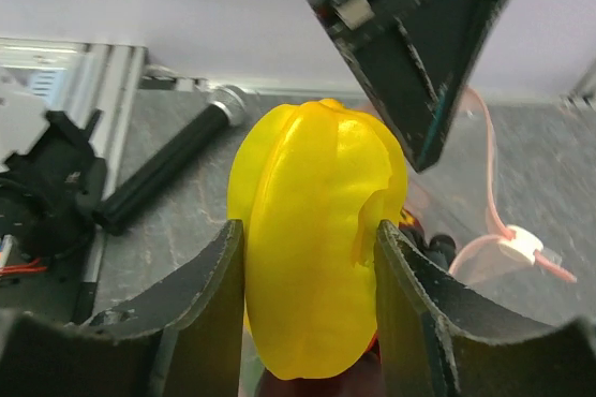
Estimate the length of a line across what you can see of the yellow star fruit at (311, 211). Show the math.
Actual size ≈ 8.7 cm
Endpoints: (275, 375), (336, 102)
Size in the image = sqrt((336 - 275)^2 + (375 - 102)^2) = 280 px
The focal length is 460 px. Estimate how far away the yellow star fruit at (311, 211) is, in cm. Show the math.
Depth = focal length * actual size / size in the image = 460 * 8.7 / 280 = 14.3 cm
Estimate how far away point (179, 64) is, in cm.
68.2
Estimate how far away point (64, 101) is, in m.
0.570
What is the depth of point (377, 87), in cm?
19.2
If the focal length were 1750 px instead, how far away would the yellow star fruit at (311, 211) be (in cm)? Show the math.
Depth = focal length * actual size / size in the image = 1750 * 8.7 / 280 = 54.4 cm
